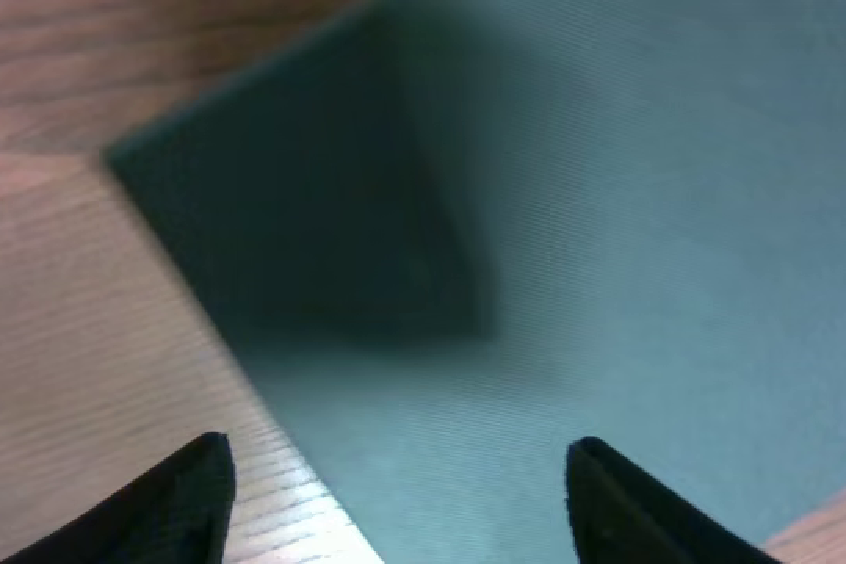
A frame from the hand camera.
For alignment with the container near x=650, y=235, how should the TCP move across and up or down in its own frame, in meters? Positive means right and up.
0.062, 0.027
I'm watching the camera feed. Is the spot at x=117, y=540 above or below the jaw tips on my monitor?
below
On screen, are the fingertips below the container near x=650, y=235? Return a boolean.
true
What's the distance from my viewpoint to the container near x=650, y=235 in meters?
0.126
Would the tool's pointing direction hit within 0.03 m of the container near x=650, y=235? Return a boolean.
false
